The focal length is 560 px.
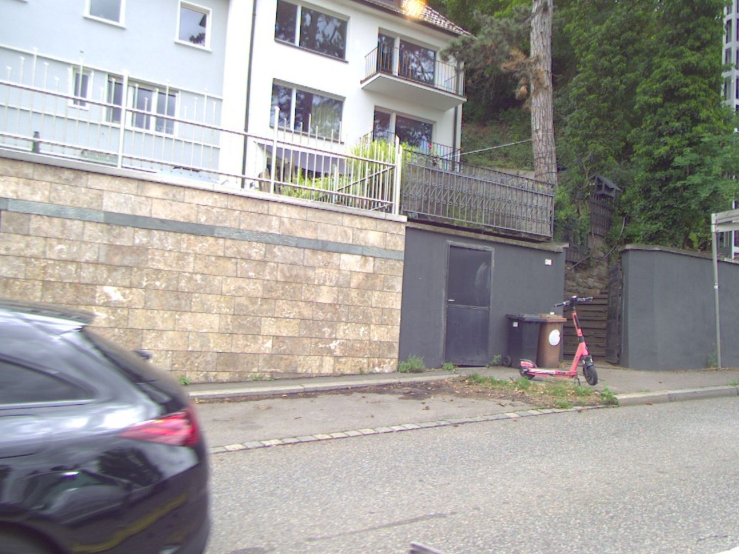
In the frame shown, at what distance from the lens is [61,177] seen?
21.9 ft

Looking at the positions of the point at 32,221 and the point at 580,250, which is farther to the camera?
the point at 580,250

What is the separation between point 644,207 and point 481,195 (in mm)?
4685

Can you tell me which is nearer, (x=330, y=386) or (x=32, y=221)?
(x=32, y=221)

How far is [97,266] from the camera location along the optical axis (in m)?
6.89

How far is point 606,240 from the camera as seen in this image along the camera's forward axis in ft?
50.8

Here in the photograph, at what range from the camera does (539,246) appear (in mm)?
10791

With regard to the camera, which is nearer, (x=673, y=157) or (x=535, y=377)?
(x=535, y=377)

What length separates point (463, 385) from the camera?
8.12 meters

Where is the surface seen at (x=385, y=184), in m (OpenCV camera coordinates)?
(0.27, -1.60, 10.29)

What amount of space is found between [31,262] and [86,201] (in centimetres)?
96

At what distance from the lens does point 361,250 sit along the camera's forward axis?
8.81 metres

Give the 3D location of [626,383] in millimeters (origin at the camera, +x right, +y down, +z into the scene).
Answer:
(3701, 1488, 8418)

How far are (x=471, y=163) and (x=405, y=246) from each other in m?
2.12

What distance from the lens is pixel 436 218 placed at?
970 cm

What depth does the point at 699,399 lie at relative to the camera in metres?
8.15

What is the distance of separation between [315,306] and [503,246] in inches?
154

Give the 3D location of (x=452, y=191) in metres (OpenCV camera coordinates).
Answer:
(1.43, -1.44, 10.04)

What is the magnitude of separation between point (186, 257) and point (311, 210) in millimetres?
1977

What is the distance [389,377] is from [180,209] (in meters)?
3.78

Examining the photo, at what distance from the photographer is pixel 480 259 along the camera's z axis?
33.3 feet

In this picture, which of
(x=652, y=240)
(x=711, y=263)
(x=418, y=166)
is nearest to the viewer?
(x=418, y=166)

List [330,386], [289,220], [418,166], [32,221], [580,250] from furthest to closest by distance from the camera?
[580,250] → [418,166] → [289,220] → [330,386] → [32,221]
